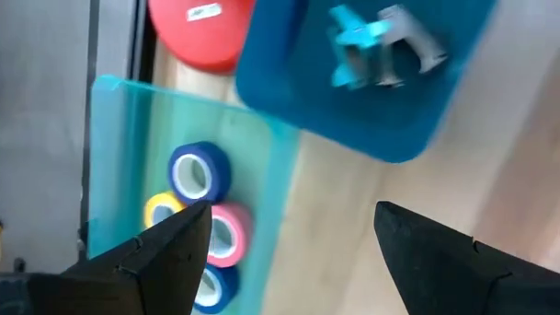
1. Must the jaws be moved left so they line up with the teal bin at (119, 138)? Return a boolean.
True
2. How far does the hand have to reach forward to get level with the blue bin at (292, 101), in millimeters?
Approximately 158 mm.
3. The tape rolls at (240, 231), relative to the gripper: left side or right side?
That's left.
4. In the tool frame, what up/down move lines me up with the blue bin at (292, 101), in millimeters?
Move the gripper 23 mm up.
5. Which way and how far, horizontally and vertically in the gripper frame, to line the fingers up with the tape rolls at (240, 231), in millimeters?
It's 35 mm left and 90 mm down.
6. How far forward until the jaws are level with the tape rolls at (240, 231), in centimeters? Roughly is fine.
Around 14 cm to go.
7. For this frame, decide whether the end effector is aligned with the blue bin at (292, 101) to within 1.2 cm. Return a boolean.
False
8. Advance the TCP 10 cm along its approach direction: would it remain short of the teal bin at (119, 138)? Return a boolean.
True
